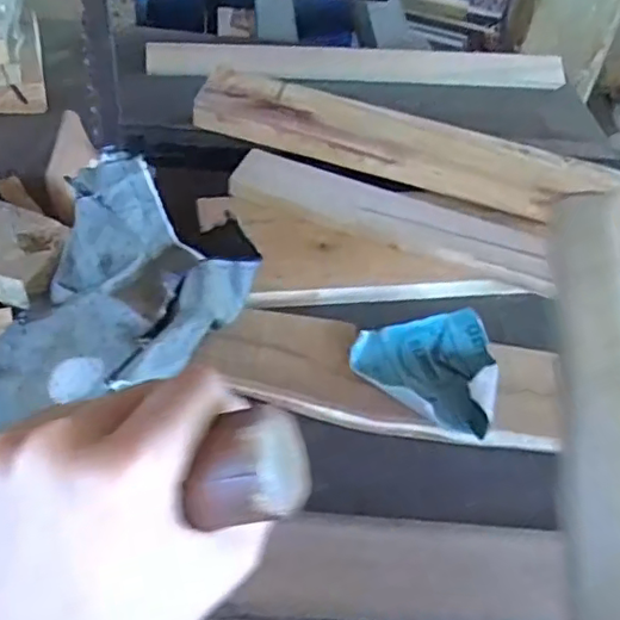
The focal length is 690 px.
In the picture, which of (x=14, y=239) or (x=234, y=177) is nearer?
(x=14, y=239)

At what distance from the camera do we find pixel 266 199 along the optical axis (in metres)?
0.515

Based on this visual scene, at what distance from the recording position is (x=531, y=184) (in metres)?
0.547

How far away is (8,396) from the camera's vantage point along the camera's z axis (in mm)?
372

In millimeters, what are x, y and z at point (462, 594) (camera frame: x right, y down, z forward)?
(71, 134, 334)

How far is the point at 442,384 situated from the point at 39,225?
0.279 metres

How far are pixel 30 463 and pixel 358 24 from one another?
837 mm

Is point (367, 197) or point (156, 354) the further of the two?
point (367, 197)

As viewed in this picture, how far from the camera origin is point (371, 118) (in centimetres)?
57.8

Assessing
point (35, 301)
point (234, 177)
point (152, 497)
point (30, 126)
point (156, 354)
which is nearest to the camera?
point (152, 497)

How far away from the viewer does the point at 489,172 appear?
0.551 metres

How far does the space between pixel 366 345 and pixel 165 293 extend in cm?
13.0

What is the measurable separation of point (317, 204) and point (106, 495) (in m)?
0.376

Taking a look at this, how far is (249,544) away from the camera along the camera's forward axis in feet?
0.669

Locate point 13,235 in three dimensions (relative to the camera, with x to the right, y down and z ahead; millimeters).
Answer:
(-192, -48, 438)

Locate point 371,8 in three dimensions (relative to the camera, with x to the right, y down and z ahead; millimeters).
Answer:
(78, -383, 878)

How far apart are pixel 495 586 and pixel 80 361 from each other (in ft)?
0.786

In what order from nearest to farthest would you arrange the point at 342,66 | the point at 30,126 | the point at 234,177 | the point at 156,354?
1. the point at 156,354
2. the point at 234,177
3. the point at 30,126
4. the point at 342,66

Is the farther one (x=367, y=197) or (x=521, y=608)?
(x=367, y=197)

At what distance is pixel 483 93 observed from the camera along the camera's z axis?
728mm

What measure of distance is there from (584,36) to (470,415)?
3.541 feet

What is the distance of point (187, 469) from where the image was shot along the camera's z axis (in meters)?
0.181

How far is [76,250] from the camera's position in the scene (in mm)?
424
